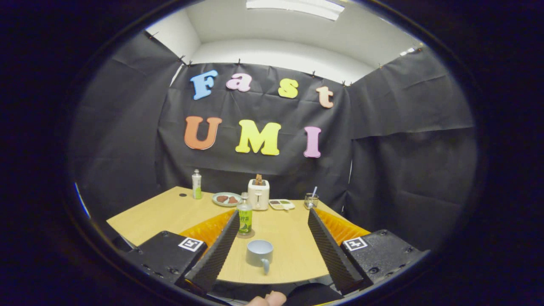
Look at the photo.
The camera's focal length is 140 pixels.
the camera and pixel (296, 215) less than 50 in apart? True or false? true
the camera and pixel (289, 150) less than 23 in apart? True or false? false
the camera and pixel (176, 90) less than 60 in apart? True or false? true
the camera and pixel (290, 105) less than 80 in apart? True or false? true
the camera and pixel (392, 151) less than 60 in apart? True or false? true
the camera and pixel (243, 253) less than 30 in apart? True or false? true
